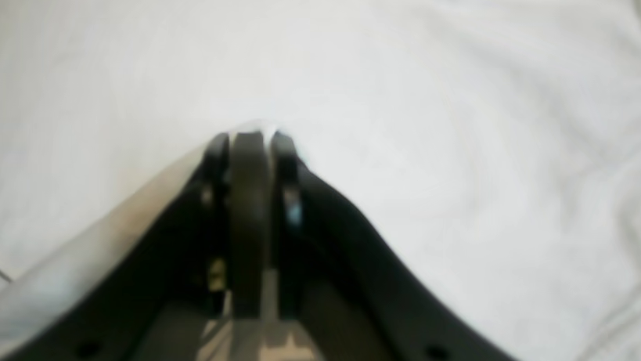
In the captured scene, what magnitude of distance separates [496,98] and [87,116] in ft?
0.715

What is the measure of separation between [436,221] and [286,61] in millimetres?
111

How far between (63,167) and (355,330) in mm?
225

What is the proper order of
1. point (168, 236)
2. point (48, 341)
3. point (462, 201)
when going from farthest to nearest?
point (462, 201)
point (168, 236)
point (48, 341)

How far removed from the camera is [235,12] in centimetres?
24.2

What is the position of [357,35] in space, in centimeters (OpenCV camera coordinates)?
(1.7, -7.4, 22.8)

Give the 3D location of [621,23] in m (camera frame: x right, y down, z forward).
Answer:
(0.131, -0.069, 0.212)

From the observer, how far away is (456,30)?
221 millimetres

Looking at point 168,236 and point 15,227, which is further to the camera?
point 15,227

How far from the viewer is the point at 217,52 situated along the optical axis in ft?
0.776

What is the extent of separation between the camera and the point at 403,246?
0.197 m

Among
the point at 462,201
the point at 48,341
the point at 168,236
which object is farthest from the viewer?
the point at 462,201

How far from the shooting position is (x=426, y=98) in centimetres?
21.4

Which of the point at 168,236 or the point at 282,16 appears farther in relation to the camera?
the point at 282,16

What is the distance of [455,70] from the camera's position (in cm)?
21.6

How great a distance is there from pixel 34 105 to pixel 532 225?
0.916 ft

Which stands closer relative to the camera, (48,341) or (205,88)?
(48,341)

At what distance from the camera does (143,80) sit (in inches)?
9.41

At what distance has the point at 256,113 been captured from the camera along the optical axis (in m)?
0.223

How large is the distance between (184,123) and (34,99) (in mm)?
108

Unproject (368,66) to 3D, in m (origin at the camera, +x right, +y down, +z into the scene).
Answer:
(0.022, -0.057, 0.222)

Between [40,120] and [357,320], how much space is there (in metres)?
0.255

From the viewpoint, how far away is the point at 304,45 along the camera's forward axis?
0.756 feet
